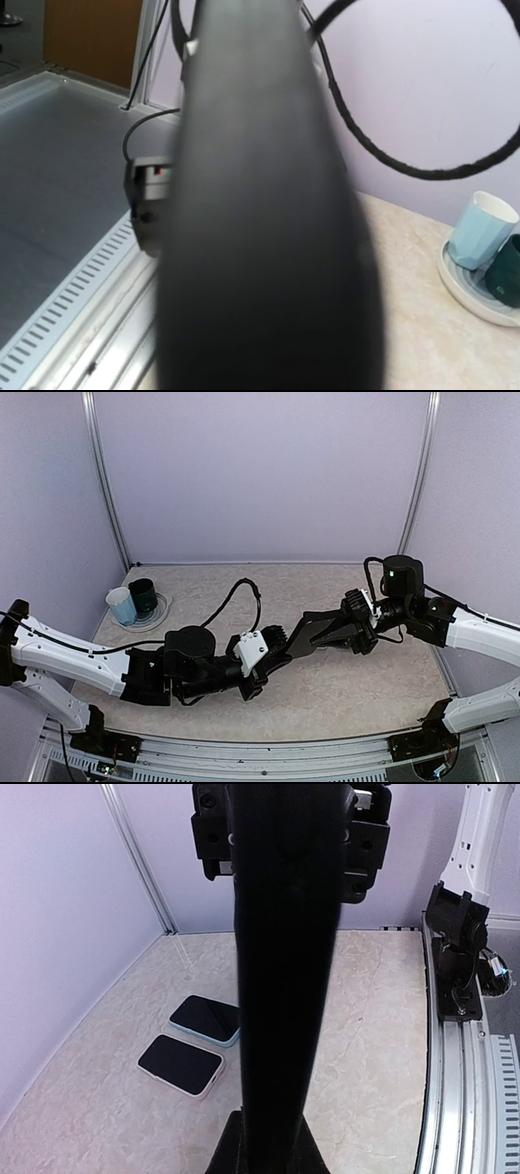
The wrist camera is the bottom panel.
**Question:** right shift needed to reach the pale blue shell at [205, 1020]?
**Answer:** no

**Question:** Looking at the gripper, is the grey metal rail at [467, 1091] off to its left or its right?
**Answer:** right

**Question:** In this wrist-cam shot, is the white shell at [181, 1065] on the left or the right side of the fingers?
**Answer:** left

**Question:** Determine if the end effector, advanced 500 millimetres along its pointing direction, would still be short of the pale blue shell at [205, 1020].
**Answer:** no

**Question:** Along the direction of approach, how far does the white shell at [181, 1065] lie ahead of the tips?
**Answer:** 25 centimetres

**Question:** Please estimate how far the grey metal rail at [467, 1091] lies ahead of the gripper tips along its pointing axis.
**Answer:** 11 centimetres

